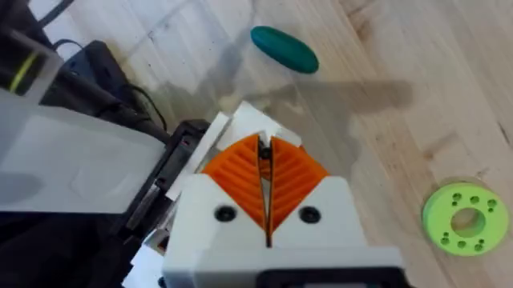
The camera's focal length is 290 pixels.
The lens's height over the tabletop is 37.9 cm.
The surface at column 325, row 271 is 30.9 cm above the tabletop.
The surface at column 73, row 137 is 24.3 cm above the tabletop.
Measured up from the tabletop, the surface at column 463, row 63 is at 0.0 cm.
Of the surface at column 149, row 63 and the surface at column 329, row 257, the surface at column 149, row 63 is lower.
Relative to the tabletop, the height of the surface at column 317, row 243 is 29.8 cm.
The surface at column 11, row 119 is 27.0 cm above the tabletop.
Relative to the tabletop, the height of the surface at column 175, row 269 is 31.0 cm.
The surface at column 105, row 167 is 22.2 cm above the tabletop.
